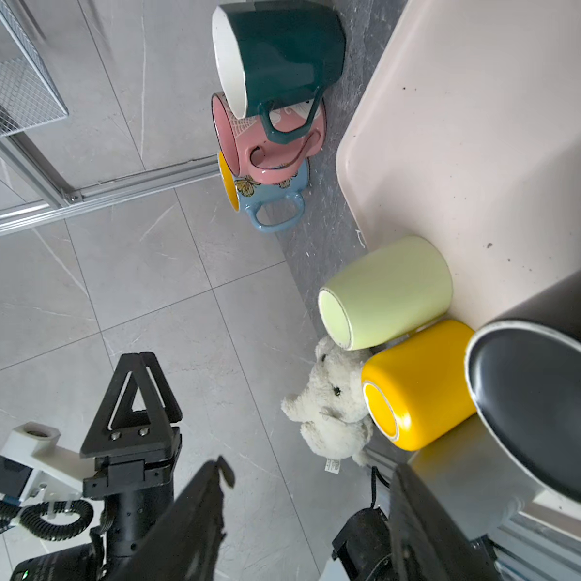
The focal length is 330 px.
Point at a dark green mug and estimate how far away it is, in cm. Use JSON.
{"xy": [279, 41], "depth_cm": 28.1}
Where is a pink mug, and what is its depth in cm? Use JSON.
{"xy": [256, 158], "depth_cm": 36.6}
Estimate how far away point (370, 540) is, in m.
0.423
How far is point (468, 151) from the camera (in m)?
0.232
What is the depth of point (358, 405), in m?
0.463
